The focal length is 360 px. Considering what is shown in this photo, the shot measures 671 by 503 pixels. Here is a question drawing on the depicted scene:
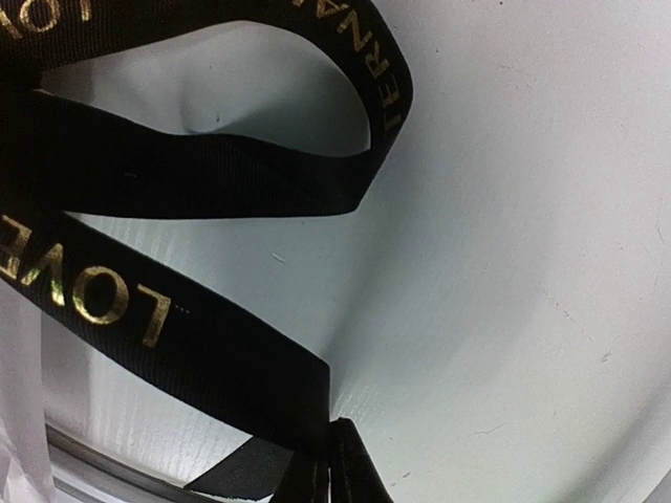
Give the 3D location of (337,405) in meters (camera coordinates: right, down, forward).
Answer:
(0.003, 0.055, 0.121)

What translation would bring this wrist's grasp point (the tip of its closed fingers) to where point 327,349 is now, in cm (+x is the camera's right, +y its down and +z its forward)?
(-0.2, -1.9, 2.2)

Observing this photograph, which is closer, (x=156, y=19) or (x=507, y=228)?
(x=156, y=19)

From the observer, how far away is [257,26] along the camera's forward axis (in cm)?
9.1

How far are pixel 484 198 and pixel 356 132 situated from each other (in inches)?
1.82

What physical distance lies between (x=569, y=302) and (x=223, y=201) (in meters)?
0.131

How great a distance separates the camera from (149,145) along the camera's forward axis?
0.288 feet

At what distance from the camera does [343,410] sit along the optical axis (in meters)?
0.122

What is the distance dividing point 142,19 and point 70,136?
0.130ft

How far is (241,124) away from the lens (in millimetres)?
98

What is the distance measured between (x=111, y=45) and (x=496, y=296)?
150 mm

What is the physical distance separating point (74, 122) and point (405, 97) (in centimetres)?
9.3

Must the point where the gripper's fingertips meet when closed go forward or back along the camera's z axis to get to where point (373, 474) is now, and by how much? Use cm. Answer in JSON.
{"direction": "back", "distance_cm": 2.8}

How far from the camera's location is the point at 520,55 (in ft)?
0.321

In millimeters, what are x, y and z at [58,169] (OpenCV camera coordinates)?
(-77, -24, 81)

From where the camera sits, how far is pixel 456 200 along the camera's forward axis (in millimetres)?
108

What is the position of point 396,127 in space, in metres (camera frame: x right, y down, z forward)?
(0.019, -0.035, 0.096)

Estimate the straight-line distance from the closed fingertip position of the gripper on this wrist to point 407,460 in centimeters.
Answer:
6.0

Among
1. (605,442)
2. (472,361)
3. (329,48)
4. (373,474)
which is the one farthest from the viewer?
(605,442)

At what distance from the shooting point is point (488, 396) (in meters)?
0.127

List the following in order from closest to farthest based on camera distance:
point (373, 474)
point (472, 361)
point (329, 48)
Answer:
point (373, 474) < point (329, 48) < point (472, 361)

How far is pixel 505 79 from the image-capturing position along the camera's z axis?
0.100 m

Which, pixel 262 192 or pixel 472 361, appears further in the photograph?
pixel 472 361

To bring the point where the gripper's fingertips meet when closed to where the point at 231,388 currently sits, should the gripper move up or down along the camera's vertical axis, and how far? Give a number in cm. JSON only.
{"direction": "up", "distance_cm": 2.5}

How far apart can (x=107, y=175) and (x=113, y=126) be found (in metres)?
0.014

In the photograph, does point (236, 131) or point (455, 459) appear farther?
point (455, 459)

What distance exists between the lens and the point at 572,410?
135mm
